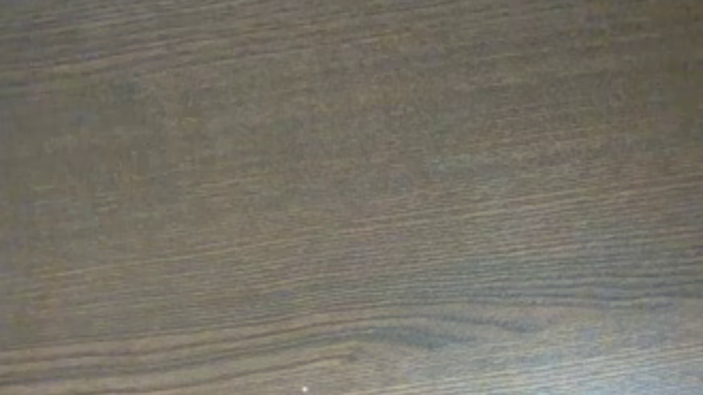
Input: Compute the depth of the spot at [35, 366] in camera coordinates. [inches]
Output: 14.4
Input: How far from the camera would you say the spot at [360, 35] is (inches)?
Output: 15.0
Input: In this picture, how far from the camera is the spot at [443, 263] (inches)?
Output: 14.6
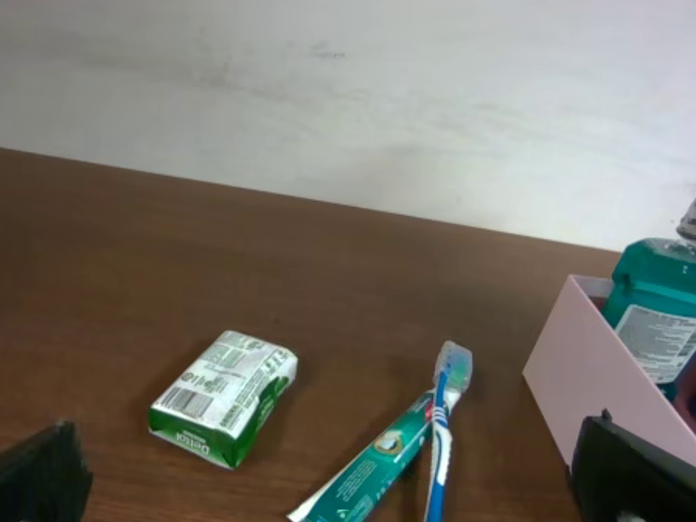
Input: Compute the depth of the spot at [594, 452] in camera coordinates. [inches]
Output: 3.5
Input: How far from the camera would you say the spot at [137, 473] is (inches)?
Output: 10.4
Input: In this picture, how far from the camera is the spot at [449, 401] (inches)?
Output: 12.8
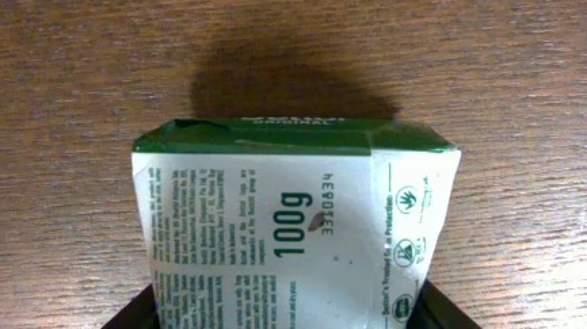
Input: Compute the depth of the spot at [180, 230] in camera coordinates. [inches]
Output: 2.7
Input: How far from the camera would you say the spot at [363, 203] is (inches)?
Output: 2.7
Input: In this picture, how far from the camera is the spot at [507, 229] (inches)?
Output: 4.1
